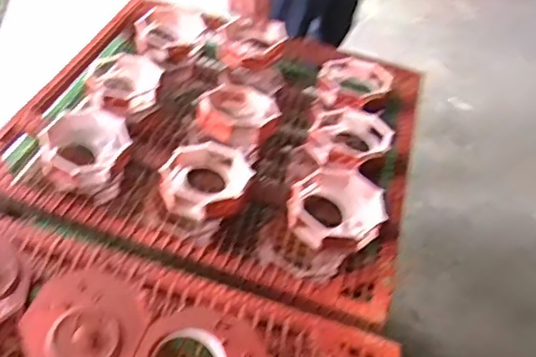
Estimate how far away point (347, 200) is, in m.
0.74
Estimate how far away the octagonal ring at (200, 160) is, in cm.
77.2
